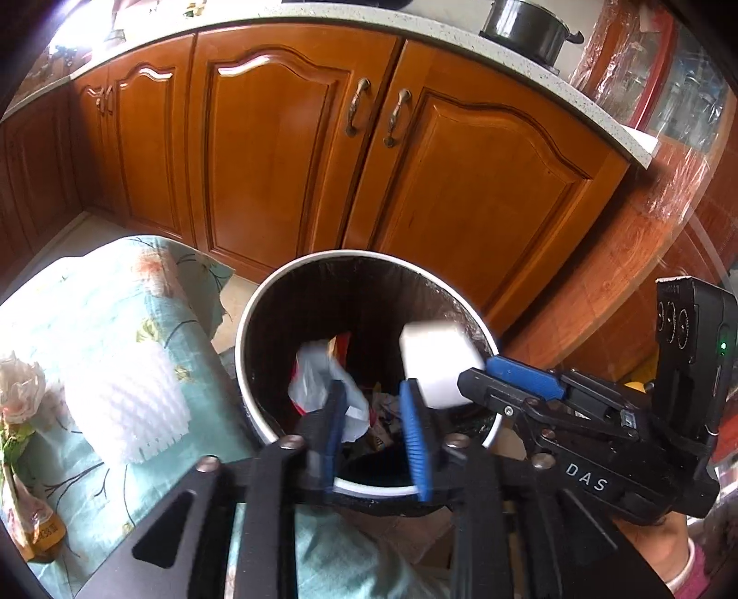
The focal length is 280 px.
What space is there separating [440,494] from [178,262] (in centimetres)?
35.7

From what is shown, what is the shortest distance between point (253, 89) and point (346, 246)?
39.5 cm

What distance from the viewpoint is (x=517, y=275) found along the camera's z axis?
541 mm

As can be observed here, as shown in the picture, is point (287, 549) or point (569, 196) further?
point (569, 196)

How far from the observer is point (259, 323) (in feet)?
0.619

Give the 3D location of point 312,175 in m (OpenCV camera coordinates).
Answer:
(-0.116, -0.268, 0.492)

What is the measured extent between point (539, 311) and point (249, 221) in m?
0.776

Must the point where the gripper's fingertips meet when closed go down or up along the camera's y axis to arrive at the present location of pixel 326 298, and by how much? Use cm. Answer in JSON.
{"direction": "up", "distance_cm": 4.9}

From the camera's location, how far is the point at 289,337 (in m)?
0.236

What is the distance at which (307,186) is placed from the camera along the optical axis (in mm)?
513

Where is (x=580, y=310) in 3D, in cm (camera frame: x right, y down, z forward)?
(46.4, -1.0, 51.9)

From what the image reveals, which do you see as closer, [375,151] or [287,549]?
[287,549]

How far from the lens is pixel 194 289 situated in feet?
1.061

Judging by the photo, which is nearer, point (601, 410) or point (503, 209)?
point (601, 410)

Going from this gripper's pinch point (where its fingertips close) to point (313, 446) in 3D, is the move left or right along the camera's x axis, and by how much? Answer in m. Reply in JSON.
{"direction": "left", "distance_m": 0.018}

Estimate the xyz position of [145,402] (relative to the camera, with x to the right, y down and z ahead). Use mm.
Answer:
(-148, 57, 134)

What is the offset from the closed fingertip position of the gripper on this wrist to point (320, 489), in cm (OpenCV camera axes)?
(-1.4, 1.3, -6.4)

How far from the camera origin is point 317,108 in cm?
39.2

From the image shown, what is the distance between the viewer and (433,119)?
0.368 metres

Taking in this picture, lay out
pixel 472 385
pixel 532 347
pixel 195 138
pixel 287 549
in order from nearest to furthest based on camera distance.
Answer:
pixel 287 549 < pixel 472 385 < pixel 195 138 < pixel 532 347

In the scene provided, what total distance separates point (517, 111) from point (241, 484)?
1.673ft

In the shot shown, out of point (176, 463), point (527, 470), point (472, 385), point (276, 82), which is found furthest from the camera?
point (276, 82)

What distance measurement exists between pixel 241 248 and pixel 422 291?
1.965ft

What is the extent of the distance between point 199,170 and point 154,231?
38.0cm

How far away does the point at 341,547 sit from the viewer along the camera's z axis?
0.133 metres

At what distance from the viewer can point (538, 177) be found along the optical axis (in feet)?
1.241

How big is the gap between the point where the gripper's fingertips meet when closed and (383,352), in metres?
0.166
